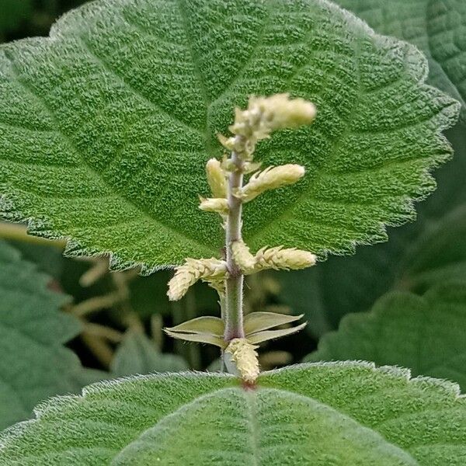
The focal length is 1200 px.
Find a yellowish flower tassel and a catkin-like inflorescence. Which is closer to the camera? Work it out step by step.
Yellowish flower tassel: pixel (270, 180), depth ≈ 25.8 cm
Catkin-like inflorescence: pixel (266, 121), depth ≈ 23.1 cm
Compare the depths: 23.1 < 25.8
Closer to the camera: catkin-like inflorescence
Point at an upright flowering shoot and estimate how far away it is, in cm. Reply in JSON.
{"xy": [237, 250], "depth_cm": 26.7}
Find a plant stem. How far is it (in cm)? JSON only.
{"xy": [231, 266], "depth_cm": 27.5}
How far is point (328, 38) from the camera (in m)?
0.30
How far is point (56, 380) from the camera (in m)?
0.38
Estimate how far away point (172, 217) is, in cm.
29.9
